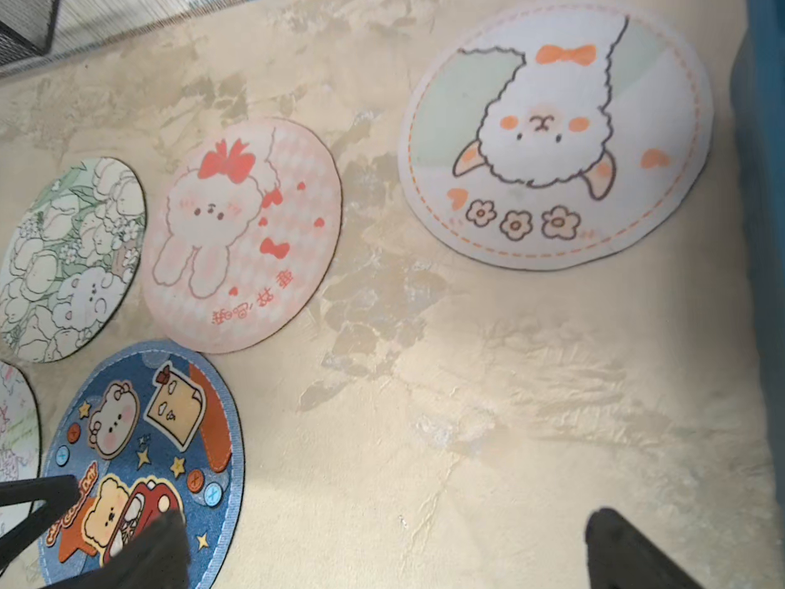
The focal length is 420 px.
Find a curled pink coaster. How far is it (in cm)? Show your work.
Position in the image: (243, 238)
Edges: (173, 338), (311, 132)
Apparent size = sqrt((311 - 173)^2 + (338 - 132)^2) = 248 px
Actual size: about 17.8 cm
Depth = focal length * actual size / apparent size = 420 * 17.8 / 248 = 30.1 cm
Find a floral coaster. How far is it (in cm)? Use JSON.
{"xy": [72, 254], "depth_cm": 38.0}
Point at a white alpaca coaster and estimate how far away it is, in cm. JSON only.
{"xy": [552, 150], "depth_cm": 25.6}
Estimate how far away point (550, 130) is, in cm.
26.0
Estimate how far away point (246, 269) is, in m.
0.309
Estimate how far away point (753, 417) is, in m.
0.193
